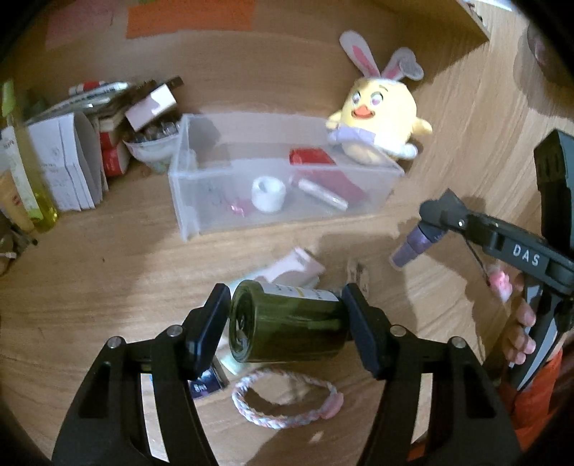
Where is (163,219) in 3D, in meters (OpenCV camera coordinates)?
(-0.139, -0.014, 0.219)

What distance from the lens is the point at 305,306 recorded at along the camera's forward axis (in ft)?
0.31

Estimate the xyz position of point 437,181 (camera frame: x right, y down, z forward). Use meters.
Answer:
(0.289, -0.096, 0.344)

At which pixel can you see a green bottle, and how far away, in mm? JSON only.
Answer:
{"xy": [287, 328], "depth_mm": 87}

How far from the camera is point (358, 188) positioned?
23.8cm

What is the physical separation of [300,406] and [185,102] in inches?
16.92

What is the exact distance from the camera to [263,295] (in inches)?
3.54

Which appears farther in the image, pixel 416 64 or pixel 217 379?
pixel 416 64

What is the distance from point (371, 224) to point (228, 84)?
0.32m

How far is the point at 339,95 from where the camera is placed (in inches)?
15.41

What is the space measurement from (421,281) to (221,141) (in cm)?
32.7

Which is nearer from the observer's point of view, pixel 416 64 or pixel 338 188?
pixel 338 188

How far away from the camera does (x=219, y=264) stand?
19.5 cm

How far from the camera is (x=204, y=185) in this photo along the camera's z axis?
168 millimetres

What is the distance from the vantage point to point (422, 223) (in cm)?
15.9

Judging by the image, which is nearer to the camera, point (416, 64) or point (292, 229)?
point (292, 229)

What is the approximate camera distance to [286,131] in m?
0.32

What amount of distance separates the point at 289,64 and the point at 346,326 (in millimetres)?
410
